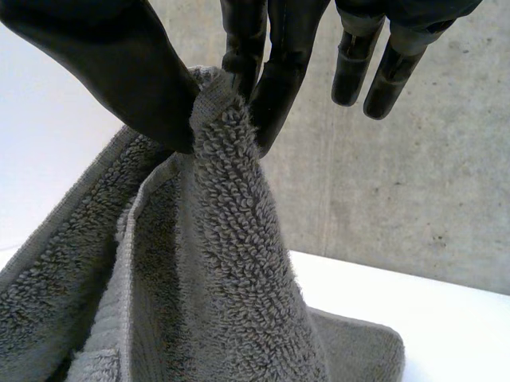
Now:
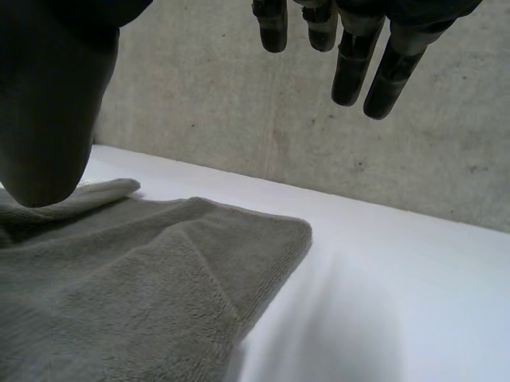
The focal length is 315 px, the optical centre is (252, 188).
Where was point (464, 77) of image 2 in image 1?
out of view
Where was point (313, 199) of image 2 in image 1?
[386, 282]
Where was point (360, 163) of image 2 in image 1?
[440, 237]
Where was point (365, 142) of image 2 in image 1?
[443, 211]
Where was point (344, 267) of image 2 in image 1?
out of view
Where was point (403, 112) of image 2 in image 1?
[490, 175]
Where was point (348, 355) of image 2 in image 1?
out of view
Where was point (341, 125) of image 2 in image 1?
[411, 192]
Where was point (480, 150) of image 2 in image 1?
out of view
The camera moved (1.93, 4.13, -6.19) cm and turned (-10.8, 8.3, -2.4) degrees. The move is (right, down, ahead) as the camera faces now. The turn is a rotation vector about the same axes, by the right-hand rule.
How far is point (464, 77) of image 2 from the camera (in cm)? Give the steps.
Match in image 1: out of view, so can't triangulate
Estimated depth ≈ 55.1 cm
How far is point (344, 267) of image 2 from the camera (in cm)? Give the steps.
Match in image 1: out of view, so can't triangulate
Estimated depth ≈ 40.7 cm
